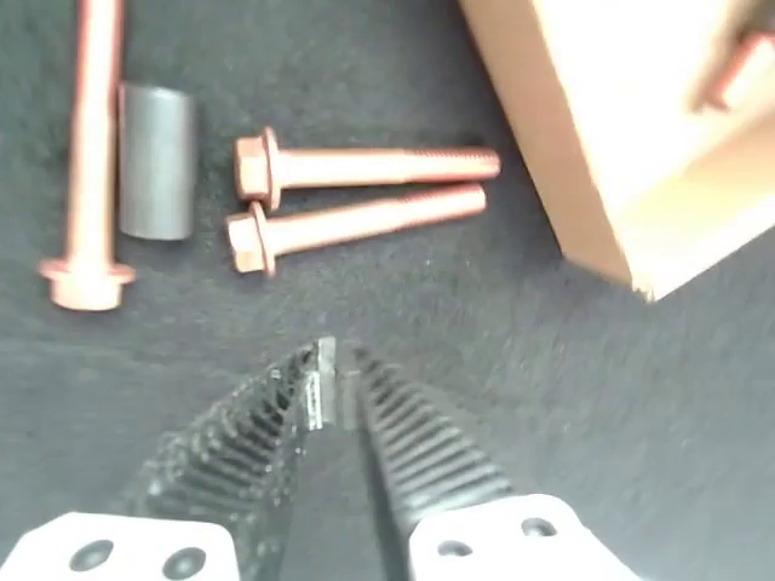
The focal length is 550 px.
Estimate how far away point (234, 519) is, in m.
0.081
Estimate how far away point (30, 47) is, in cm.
12.6
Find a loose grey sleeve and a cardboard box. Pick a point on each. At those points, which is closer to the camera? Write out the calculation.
Loose grey sleeve: pixel (159, 161), depth ≈ 12.5 cm
Cardboard box: pixel (606, 134), depth ≈ 15.8 cm
Compare the depths: 12.5 < 15.8
Closer: loose grey sleeve
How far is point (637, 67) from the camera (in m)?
0.153
